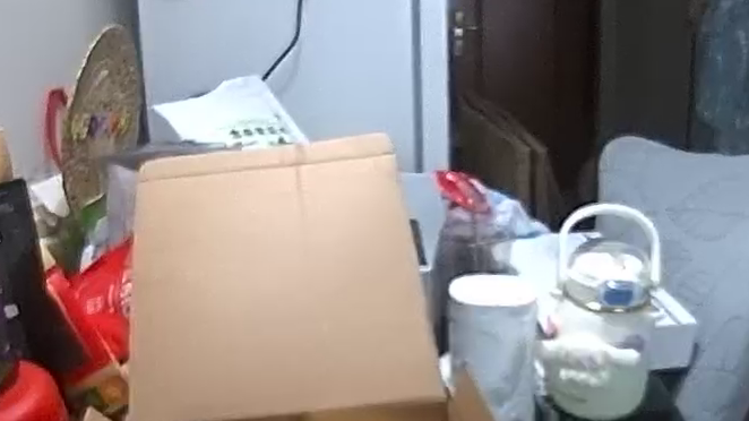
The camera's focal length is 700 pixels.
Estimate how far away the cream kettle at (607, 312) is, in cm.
61.8
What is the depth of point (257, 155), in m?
0.584
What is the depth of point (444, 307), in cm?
74.9
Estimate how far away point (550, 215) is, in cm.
114.7
